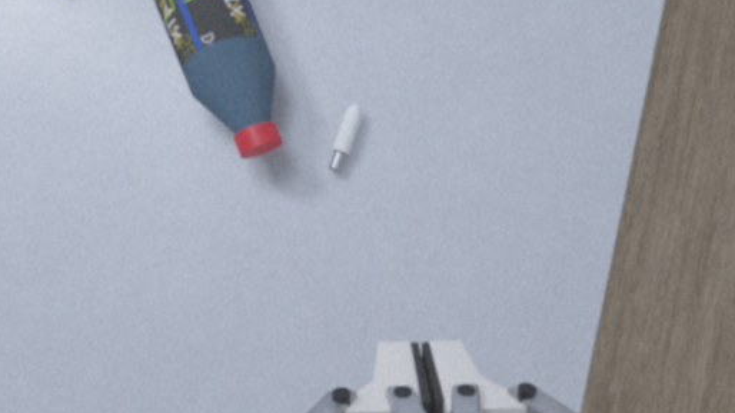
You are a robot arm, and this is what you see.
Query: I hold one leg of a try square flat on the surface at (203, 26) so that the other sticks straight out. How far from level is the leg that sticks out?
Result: about 82 deg
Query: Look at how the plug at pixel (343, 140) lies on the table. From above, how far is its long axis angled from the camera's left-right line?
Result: about 71 deg
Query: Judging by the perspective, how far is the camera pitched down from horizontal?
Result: about 82 deg
